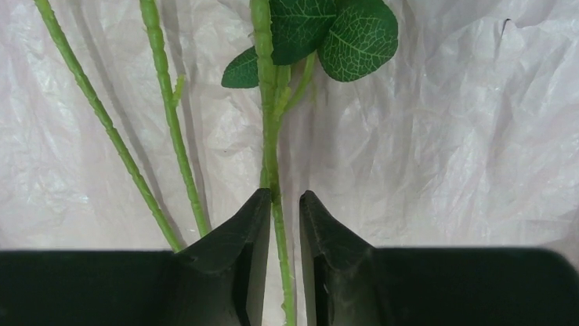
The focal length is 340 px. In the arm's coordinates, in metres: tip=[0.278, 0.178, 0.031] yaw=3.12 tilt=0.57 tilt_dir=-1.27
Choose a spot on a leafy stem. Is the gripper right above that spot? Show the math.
Leafy stem: at (48, 19)
Spot straight below the gripper: (290, 181)
Error right in the picture ~ -0.101 m
Error up in the picture ~ 0.075 m
Picture right, in the arm's axes = (cos(yaw), sin(yaw)) = (cos(3.12), sin(3.12)) = (-1.000, 0.022)
Picture up, in the arm's axes = (-sin(yaw), cos(yaw)) = (-0.022, -1.000)
Move = error right * picture right + error up * picture up = -0.101 * (-1.000, 0.022) + 0.075 * (-0.022, -1.000) = (0.099, -0.077) m
Target = tip + move = (0.278, 0.178) + (0.099, -0.077) = (0.377, 0.101) m
Length of the move = sqrt(0.099**2 + (-0.077)**2) = 0.125 m
Lined up (within 0.02 m)? 0.125 >= 0.02, so no
